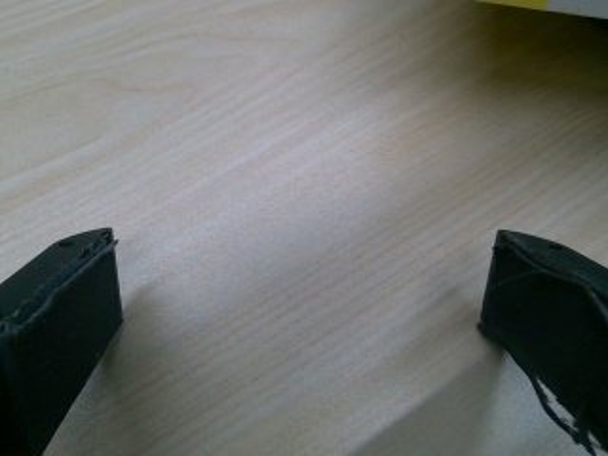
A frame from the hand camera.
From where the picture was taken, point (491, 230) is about 116 mm away.
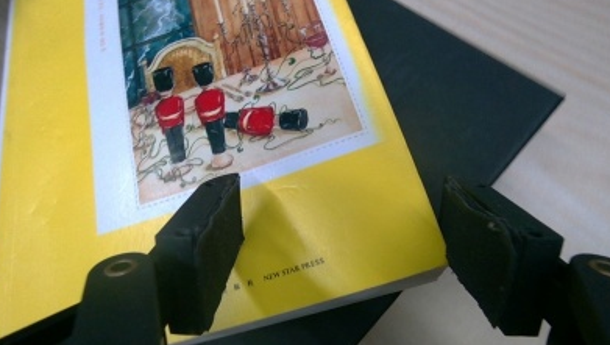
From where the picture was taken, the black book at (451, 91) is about 126 mm away.
